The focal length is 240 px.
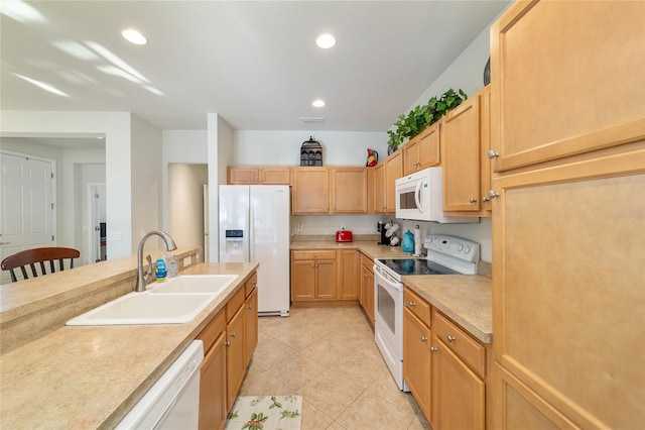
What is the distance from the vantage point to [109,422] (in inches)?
21.8

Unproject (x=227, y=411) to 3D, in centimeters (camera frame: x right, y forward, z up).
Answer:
(-58, 144, -119)

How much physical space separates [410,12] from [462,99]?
0.72m

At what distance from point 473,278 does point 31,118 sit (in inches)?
208

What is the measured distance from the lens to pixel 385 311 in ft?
6.95

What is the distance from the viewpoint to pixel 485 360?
979 millimetres

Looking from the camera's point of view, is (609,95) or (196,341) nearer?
(609,95)

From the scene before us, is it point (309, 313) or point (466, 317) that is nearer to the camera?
point (466, 317)

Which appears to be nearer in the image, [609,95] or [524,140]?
[609,95]

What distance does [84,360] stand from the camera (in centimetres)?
76

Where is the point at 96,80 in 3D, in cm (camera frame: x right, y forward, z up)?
(-229, 240, 136)

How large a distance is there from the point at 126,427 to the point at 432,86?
308 cm

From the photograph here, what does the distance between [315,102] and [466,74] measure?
1569 mm

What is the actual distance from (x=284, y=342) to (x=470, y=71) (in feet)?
9.89

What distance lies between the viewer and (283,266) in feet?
10.5

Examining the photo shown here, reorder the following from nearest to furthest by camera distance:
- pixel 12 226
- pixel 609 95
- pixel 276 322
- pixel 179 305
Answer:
1. pixel 609 95
2. pixel 179 305
3. pixel 276 322
4. pixel 12 226

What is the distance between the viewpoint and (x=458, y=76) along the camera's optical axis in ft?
6.69

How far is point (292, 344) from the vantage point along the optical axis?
246 cm

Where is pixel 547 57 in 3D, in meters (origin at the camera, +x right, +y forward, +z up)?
(0.66, 0.70, 0.47)

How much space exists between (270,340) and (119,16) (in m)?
2.97

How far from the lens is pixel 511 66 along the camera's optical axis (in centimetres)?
83

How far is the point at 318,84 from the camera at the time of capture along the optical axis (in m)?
2.45

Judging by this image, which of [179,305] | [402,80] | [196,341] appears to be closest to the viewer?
[196,341]
